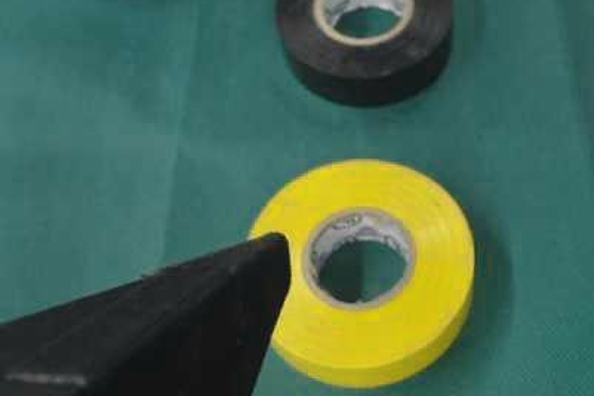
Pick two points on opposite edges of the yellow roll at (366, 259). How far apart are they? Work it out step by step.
True size ≈ 7.8 cm
Opposite edges: (347, 161), (391, 385)
Size in the image = √((391 - 347)² + (385 - 161)²) = 228 px
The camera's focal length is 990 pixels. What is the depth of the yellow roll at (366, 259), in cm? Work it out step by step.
Depth = focal length · true size / size in the image = 990 · 7.8 / 228 = 33.9 cm
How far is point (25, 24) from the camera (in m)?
0.418
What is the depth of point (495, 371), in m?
0.328
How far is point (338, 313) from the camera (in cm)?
31.5
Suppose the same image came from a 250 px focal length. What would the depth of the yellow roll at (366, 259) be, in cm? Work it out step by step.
Depth = focal length · true size / size in the image = 250 · 7.8 / 228 = 8.6 cm
